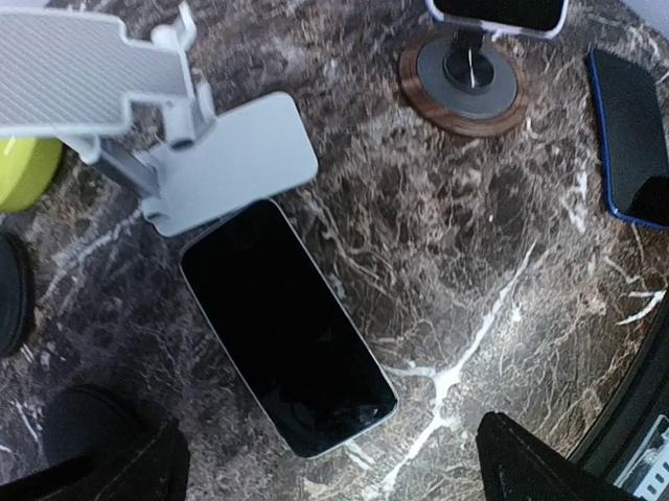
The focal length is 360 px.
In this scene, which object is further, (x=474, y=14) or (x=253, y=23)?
(x=253, y=23)

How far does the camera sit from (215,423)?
0.650ft

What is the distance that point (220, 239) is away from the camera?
0.205 meters

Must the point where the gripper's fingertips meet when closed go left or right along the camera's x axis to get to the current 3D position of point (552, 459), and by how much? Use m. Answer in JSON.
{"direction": "right", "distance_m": 0.048}

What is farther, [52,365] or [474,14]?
[52,365]

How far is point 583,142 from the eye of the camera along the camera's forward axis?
203mm

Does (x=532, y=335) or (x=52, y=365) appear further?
(x=52, y=365)

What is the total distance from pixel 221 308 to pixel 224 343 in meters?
0.021

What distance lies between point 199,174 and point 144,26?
0.588ft

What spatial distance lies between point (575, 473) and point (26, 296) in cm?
33.2

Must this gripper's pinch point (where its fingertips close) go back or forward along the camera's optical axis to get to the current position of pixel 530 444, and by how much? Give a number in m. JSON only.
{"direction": "back", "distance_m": 0.025}

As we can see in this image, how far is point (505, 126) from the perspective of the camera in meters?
0.205

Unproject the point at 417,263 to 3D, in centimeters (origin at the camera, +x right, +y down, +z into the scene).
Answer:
(5.3, 0.6, 20.2)

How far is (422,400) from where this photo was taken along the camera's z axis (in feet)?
0.625

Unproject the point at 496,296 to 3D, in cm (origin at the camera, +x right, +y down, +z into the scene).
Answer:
(10.0, 2.6, 19.5)

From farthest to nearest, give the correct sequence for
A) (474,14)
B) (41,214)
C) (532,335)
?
(41,214) > (532,335) > (474,14)

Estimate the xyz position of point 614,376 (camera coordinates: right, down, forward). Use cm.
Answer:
(19.5, 8.4, 17.8)

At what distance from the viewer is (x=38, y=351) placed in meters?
0.216

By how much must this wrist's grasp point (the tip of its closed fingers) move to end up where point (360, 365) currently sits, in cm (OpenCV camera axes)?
(1.6, 0.8, 9.7)

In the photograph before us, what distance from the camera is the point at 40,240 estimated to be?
0.749 feet

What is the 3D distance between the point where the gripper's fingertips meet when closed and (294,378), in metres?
0.102

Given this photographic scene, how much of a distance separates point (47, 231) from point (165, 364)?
6.02 inches

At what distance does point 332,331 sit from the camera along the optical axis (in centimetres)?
19.3

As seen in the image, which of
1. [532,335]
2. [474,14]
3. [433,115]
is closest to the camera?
[474,14]

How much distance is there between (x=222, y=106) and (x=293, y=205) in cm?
9.1

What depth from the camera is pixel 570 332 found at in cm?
18.7

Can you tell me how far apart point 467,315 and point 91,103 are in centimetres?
20.8
